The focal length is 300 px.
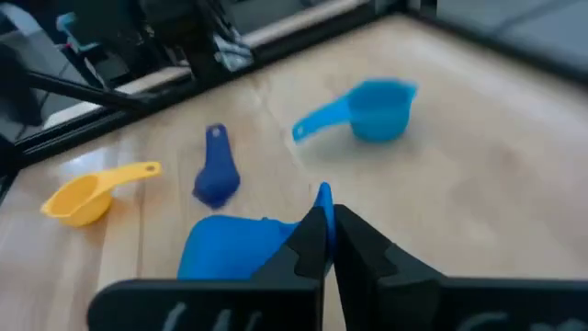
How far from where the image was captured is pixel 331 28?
1.768 ft

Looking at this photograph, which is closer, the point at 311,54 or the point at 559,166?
the point at 559,166

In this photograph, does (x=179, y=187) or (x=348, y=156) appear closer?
(x=348, y=156)

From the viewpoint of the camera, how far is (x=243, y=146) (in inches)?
15.15

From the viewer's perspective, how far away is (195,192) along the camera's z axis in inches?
13.32

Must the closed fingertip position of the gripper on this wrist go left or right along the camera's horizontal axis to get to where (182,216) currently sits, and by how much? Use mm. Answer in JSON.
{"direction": "left", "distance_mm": 134}

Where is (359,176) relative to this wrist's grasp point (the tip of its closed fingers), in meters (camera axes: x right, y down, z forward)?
(0.055, -0.009, 0.195)

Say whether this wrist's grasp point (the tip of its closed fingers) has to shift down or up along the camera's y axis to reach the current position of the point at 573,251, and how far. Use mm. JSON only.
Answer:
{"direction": "down", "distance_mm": 41}

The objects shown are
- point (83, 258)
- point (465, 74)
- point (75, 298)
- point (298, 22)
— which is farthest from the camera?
point (298, 22)

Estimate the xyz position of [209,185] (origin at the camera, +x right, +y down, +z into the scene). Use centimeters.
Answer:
(-9.4, 1.9, 32.5)

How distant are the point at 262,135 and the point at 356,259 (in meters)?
0.333

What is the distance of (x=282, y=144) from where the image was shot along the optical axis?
369mm

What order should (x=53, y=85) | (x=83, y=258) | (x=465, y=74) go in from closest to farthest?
1. (x=83, y=258)
2. (x=465, y=74)
3. (x=53, y=85)

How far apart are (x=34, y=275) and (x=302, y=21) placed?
22.71 inches

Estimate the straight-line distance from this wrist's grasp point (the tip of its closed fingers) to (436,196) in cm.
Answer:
19.7

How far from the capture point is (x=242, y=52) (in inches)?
20.26

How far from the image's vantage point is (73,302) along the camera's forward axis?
0.930ft

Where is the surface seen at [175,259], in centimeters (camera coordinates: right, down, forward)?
(-11.7, 8.9, 28.9)

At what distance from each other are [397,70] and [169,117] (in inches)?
14.26

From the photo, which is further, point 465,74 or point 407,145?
point 465,74

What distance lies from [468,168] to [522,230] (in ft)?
0.233

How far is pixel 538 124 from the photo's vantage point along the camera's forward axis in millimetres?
294

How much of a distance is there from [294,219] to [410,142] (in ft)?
0.493

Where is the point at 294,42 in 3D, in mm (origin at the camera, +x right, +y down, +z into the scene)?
(-1, -224, 532)

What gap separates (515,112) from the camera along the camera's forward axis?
31.2 cm

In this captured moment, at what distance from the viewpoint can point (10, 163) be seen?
479mm

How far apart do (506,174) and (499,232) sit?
0.063 m
